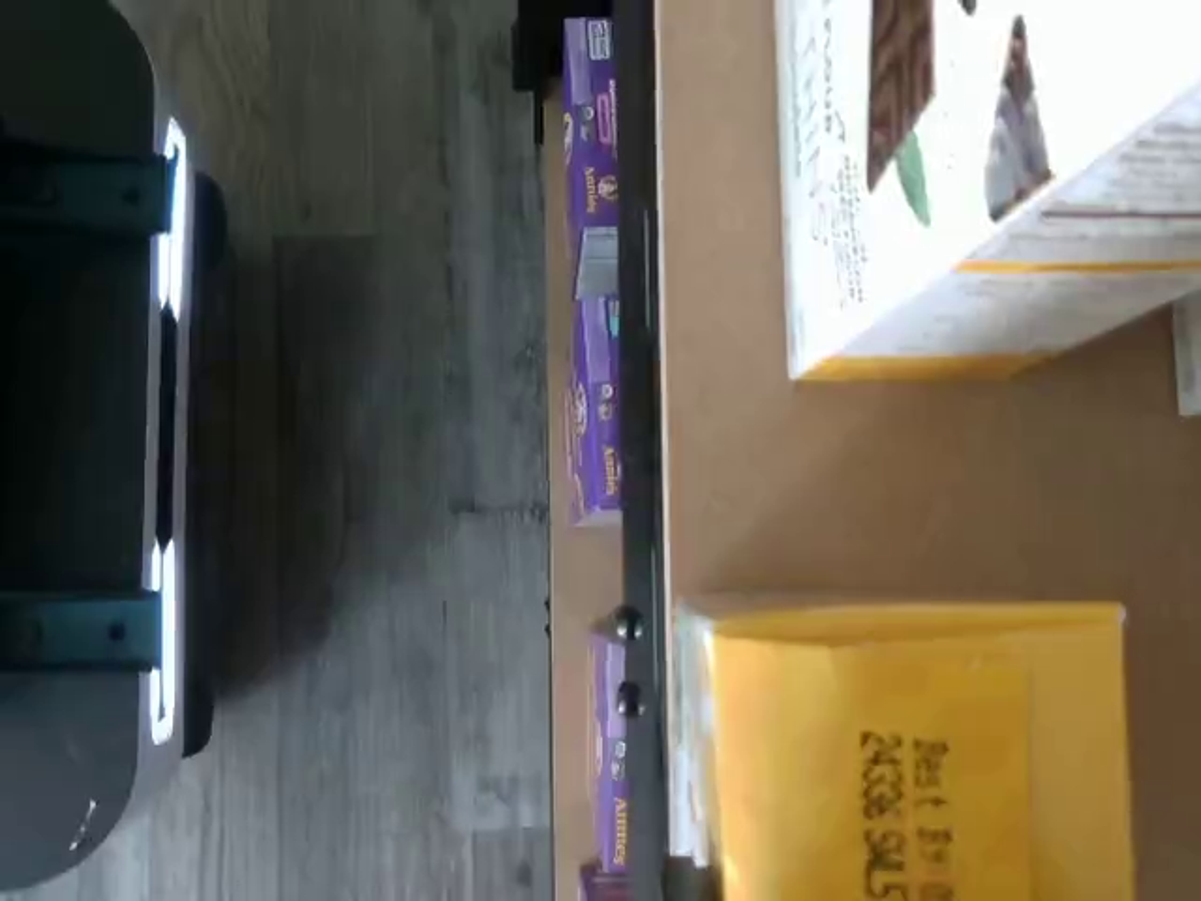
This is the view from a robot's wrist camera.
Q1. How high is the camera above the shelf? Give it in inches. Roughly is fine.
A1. 10 inches

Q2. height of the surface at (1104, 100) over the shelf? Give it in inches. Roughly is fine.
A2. 6 inches

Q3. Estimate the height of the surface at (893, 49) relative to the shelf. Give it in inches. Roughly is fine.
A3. 3 inches

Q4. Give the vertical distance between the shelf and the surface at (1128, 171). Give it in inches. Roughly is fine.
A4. 5 inches

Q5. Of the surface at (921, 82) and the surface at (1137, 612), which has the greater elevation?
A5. the surface at (921, 82)

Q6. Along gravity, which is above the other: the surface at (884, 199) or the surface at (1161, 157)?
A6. the surface at (1161, 157)

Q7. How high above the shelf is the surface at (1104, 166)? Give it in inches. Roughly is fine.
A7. 5 inches

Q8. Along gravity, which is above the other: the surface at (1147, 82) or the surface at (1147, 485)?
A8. the surface at (1147, 82)

